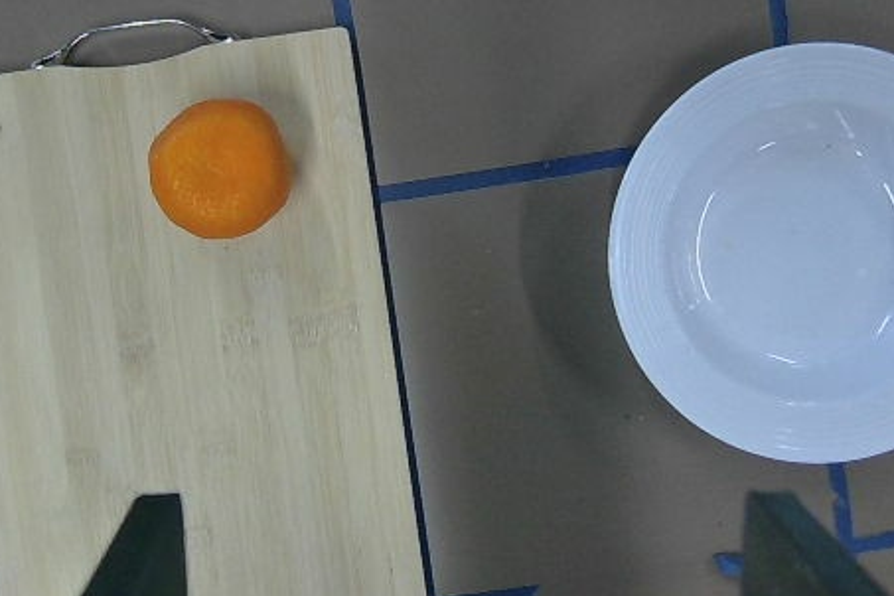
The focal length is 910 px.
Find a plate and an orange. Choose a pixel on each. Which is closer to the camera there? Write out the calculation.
Plate: at (806, 216), depth ≈ 51.3 cm
Orange: at (222, 170), depth ≈ 44.7 cm
Comparison: 44.7 < 51.3
Answer: orange
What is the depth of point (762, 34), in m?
0.52
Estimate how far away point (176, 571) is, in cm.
14.4
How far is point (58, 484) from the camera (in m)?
0.52
